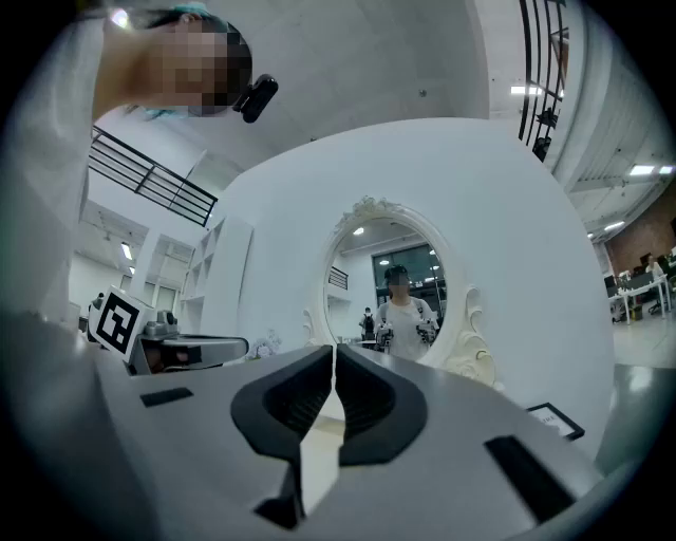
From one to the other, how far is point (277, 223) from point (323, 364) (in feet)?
3.536

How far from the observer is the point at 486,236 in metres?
0.407

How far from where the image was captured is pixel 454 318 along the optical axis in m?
0.380

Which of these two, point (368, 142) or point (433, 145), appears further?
point (368, 142)

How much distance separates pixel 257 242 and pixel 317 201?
1.857 feet

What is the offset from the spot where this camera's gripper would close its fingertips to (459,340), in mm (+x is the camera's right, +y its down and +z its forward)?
(336, 149, 245)

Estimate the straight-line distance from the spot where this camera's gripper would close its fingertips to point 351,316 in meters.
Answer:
0.512

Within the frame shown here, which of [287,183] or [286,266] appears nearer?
[286,266]

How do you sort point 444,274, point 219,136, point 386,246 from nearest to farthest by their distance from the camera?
1. point 444,274
2. point 386,246
3. point 219,136

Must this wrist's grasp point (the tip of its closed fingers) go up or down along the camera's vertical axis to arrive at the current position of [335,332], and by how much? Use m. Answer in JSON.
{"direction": "down", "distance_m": 0.203}

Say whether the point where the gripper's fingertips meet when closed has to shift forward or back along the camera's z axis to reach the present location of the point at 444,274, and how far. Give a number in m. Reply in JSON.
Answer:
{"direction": "forward", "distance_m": 0.348}

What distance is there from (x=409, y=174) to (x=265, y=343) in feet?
2.969

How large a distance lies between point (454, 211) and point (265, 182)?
1.676 metres

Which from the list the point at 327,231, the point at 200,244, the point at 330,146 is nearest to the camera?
the point at 327,231

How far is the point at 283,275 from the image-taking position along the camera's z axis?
2.686 feet

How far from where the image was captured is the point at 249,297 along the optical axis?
3.093 feet

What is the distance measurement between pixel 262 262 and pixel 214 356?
0.910 m

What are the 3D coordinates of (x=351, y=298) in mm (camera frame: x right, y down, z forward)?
(47, 125, 623)

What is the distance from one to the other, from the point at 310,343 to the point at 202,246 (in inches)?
56.78

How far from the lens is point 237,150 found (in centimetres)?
344.1

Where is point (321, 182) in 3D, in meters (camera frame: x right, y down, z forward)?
(-0.110, -0.526, 0.920)

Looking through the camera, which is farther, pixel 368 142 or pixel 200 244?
pixel 200 244

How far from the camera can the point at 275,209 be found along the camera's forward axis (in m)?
1.110

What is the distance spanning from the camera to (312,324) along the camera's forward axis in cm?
60.4

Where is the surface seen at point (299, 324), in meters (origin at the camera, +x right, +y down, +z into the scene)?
(-0.175, 0.254, 0.665)

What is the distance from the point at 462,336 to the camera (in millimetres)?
352

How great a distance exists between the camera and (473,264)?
40.1cm
